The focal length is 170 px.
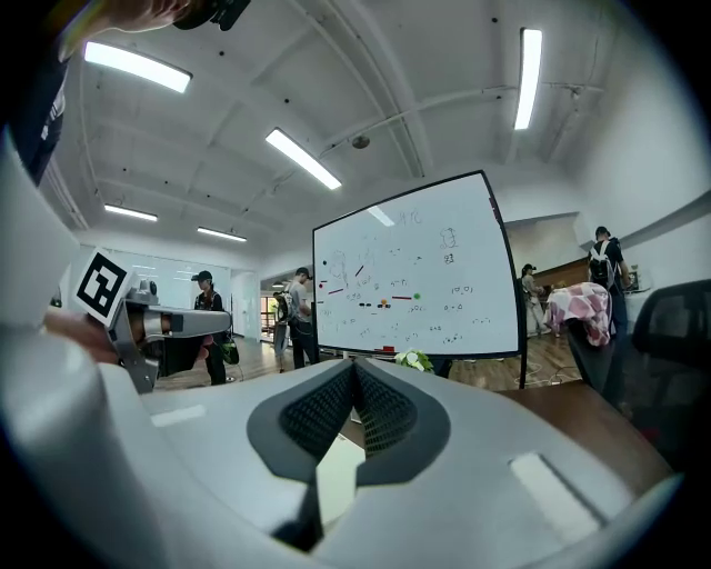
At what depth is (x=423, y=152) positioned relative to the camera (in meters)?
2.394

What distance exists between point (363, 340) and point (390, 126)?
9.364 ft

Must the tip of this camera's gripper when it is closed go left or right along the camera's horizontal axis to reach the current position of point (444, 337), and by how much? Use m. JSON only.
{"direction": "right", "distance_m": 0.438}

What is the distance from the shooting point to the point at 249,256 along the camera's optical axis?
200.78 inches

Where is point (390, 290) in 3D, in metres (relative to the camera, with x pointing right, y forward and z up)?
(0.194, 0.911, -0.068)

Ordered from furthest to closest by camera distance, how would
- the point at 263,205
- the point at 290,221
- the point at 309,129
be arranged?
the point at 290,221, the point at 263,205, the point at 309,129

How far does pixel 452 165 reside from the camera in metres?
2.659

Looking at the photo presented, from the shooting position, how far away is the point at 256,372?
97.83 inches

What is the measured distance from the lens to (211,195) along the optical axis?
3.103 metres

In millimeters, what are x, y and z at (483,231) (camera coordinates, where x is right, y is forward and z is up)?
(612, 671, 222)

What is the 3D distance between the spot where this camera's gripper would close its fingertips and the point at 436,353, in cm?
81.4

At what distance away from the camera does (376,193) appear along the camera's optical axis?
343.4 cm

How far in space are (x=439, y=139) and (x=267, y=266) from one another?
568.0 centimetres

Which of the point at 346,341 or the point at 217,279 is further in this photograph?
the point at 217,279

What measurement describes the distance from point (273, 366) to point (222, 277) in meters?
3.292

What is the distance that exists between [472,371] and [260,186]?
17.766 feet

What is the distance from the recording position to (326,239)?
4.016 feet

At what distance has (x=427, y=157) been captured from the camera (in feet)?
8.157

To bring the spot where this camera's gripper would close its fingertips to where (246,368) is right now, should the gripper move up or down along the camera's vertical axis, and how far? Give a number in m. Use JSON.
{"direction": "down", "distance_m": 1.658}

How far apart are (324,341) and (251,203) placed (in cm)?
437.7

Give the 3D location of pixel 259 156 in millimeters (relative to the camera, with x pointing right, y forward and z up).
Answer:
(-1791, 2481, 2287)

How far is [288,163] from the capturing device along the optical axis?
2805mm

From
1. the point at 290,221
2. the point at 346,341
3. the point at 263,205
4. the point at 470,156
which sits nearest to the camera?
the point at 346,341

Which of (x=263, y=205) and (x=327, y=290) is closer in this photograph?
(x=327, y=290)

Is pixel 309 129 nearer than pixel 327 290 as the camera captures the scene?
No

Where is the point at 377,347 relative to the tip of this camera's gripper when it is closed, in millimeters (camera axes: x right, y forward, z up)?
(133, 808, -342)

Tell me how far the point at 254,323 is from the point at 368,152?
5.731m
